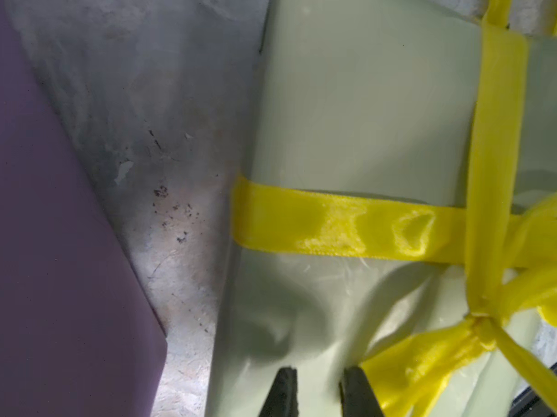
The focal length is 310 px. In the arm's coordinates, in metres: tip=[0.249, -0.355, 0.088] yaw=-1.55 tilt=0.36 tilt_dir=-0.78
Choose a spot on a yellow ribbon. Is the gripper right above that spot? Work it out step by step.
Yellow ribbon: pixel (337, 229)
Spot straight below the gripper: (312, 357)
Gap right in the image: about 0.010 m
Gap up in the image: about 0.040 m
Image right, in the arm's axes = (cos(yaw), sin(yaw)) = (cos(-1.55), sin(-1.55)) = (0.021, -1.000)
Image up, in the arm's axes = (-sin(yaw), cos(yaw)) = (1.000, 0.021)
Move = gap right * image right + gap up * image up = 0.010 * (0.021, -1.000) + 0.040 * (1.000, 0.021) = (0.040, -0.009) m
Goal = tip + move = (0.249, -0.355) + (0.040, -0.009) = (0.289, -0.364) m
Distance to move = sqrt(0.040^2 + (-0.009)^2) = 0.041 m
Lined up (within 0.02 m)? 0.041 >= 0.02, so no
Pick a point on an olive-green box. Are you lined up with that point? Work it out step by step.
Olive-green box: pixel (360, 91)
Spot straight below the gripper: (312, 357)
Gap right in the image: about 0.017 m
Gap up in the image: about 0.081 m
Image right, in the arm's axes = (cos(yaw), sin(yaw)) = (cos(-1.55), sin(-1.55)) = (0.021, -1.000)
Image up, in the arm's axes = (-sin(yaw), cos(yaw)) = (1.000, 0.021)
Move = gap right * image right + gap up * image up = 0.017 * (0.021, -1.000) + 0.081 * (1.000, 0.021) = (0.081, -0.015) m
Goal = tip + move = (0.249, -0.355) + (0.081, -0.015) = (0.330, -0.370) m
Distance to move = sqrt(0.081^2 + (-0.015)^2) = 0.082 m
Lined up (within 0.02 m)? 0.082 >= 0.02, so no
